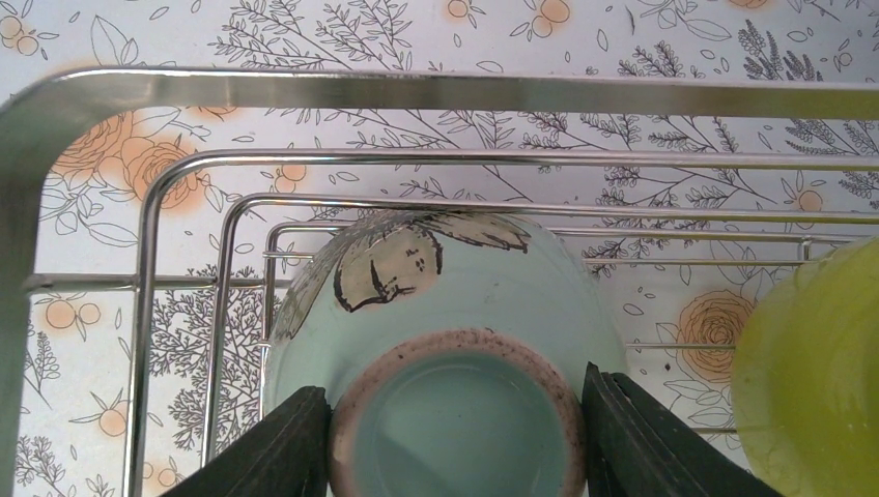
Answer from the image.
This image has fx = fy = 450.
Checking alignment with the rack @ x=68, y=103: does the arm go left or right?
left

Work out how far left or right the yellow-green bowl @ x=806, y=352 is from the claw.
9 centimeters to the right

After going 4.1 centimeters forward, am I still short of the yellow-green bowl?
no

